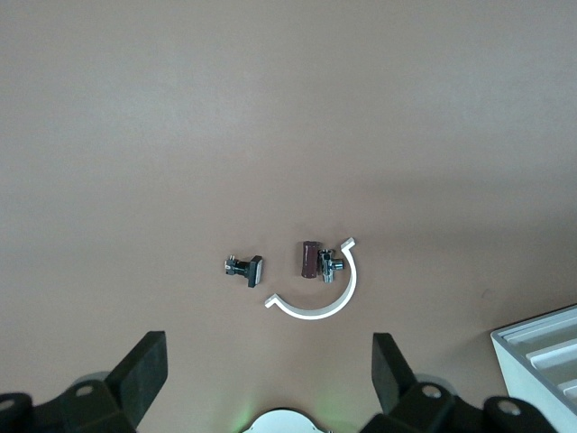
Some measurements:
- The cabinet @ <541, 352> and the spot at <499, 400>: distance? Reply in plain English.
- The Euclidean distance from the cabinet @ <541, 352> to the spot at <499, 400> measures 60.7 cm.
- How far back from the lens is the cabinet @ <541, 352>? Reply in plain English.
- Relative to the camera, the cabinet @ <541, 352> sits at a depth of 56.8 cm.
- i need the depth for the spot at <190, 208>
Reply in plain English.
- The camera is separated from the spot at <190, 208> by 62.0 cm.
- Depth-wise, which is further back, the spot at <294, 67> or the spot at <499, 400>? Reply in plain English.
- Of the spot at <294, 67> and the spot at <499, 400>, the camera is farther from the spot at <294, 67>.
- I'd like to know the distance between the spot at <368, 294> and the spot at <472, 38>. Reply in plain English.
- Taking depth into account, the spot at <368, 294> and the spot at <472, 38> are 46.0 cm apart.
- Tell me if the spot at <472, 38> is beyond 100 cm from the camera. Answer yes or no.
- No.
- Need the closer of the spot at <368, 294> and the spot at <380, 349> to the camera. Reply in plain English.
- Between the spot at <368, 294> and the spot at <380, 349>, the one that comes first in depth is the spot at <380, 349>.
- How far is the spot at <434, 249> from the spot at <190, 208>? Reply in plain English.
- From the spot at <434, 249> to the spot at <190, 208> it is 44.1 cm.
